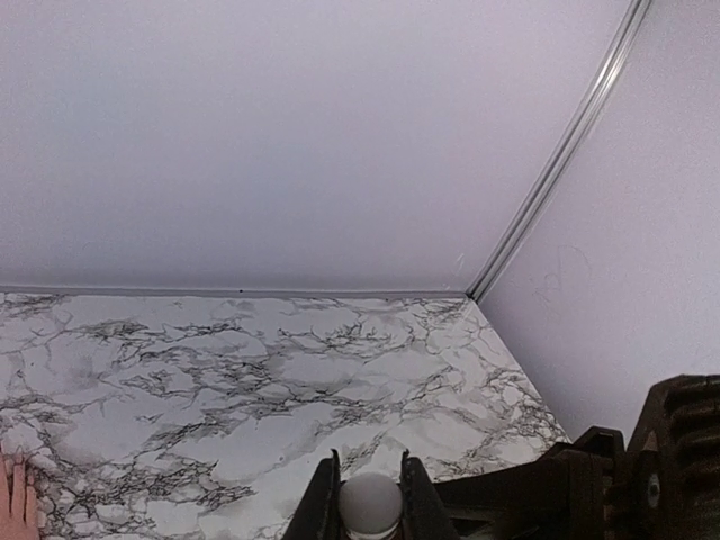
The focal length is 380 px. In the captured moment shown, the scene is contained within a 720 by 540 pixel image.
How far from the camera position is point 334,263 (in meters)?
0.680

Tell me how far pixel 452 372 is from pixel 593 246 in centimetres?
36.5

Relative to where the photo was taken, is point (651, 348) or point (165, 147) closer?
point (165, 147)

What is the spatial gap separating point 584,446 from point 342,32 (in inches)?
19.44

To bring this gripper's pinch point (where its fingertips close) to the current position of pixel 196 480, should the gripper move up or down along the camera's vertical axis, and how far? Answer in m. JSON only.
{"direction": "down", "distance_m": 0.174}

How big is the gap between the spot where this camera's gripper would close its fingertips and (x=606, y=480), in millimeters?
87

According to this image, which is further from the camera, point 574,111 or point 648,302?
point 574,111

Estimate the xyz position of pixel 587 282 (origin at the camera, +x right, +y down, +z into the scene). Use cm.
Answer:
(42.8, 1.0, 65.3)

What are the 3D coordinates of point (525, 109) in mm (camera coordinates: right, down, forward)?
(285, -301, 597)

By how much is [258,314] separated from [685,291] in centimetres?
71.2

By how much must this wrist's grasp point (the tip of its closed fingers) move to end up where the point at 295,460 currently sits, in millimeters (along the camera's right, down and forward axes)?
(-88, 169, 328)

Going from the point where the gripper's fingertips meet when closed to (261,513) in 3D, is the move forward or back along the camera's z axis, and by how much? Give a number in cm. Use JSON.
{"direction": "forward", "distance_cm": 26.1}

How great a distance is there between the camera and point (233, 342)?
52.6cm

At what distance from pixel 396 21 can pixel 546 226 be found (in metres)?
0.521

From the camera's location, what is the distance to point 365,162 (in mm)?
563

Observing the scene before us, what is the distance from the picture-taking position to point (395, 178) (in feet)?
1.984

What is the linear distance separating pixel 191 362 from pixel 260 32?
0.436m

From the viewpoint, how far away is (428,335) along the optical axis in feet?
2.286

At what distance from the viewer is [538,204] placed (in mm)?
742

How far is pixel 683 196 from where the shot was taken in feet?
1.576

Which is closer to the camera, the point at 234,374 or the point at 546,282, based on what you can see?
the point at 234,374

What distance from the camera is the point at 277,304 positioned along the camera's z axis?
621 millimetres

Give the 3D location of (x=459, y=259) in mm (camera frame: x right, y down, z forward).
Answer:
(200, -39, 806)

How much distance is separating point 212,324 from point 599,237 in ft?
2.298

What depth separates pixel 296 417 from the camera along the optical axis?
47.1 centimetres
